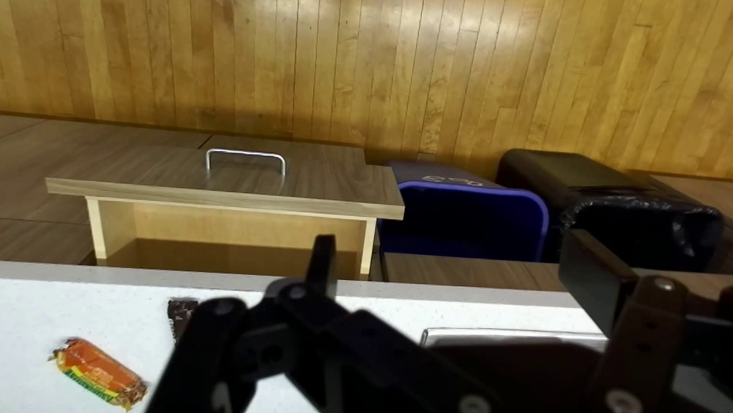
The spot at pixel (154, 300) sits 515mm from the camera.
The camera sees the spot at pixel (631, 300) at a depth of 102mm.
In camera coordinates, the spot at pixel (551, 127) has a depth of 1356mm.
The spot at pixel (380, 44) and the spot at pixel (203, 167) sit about 801mm from each other.
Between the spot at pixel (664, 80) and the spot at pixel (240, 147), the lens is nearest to the spot at pixel (240, 147).
